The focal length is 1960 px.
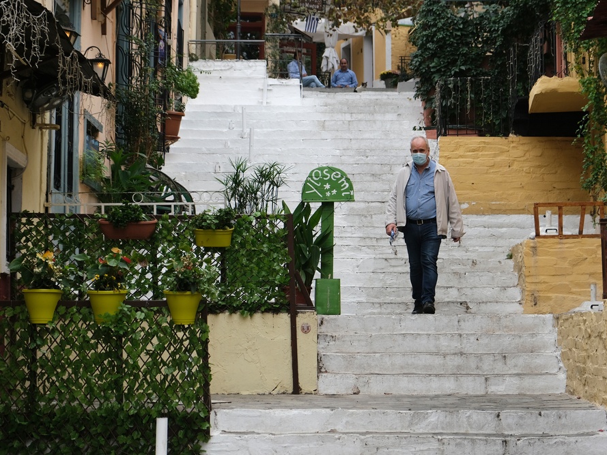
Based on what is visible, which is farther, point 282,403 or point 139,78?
point 139,78

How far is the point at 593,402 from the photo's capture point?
1393 cm

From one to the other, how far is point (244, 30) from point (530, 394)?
46116 millimetres

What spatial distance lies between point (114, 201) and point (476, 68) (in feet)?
45.0

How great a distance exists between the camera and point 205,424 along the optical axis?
1240cm

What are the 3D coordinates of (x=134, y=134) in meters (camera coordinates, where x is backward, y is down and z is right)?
(-24.97, -1.19, -2.15)

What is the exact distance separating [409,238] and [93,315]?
5.55 metres

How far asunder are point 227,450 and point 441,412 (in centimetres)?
152

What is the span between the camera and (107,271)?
12.7 m

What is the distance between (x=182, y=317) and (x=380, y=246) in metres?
9.73

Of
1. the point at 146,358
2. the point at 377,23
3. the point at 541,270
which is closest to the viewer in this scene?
the point at 146,358

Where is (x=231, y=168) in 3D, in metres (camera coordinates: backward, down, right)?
(-27.31, -0.83, -1.00)

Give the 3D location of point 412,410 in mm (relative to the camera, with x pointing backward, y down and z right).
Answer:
(-13233, 1238, 735)

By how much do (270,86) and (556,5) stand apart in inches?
549

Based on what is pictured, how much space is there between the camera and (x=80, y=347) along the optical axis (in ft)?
40.9

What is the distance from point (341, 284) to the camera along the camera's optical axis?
20.2m

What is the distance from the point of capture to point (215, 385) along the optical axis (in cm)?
1520

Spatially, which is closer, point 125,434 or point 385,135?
point 125,434

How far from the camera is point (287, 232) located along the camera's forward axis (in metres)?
15.4

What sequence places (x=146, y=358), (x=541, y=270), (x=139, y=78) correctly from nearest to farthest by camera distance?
(x=146, y=358)
(x=541, y=270)
(x=139, y=78)

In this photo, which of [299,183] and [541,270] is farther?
[299,183]

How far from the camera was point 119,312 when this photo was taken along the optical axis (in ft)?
40.8

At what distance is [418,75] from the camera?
3412 cm
